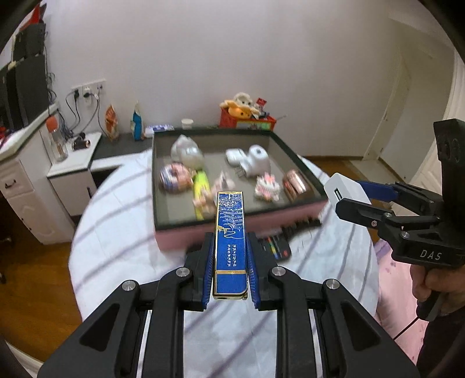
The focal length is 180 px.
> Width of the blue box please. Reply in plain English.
The true width of the blue box is 0.018 metres.
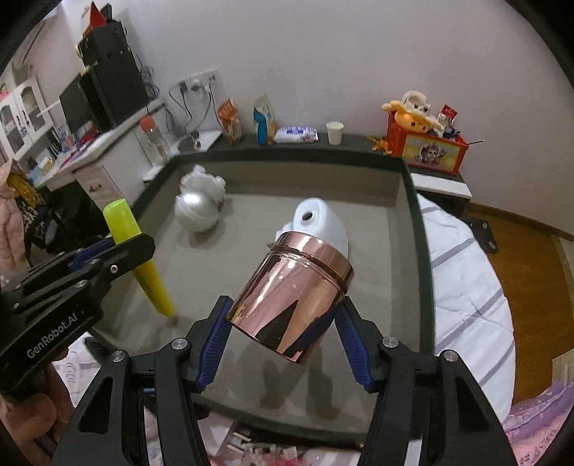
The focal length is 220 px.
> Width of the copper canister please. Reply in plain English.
The true width of the copper canister is 0.042 metres.
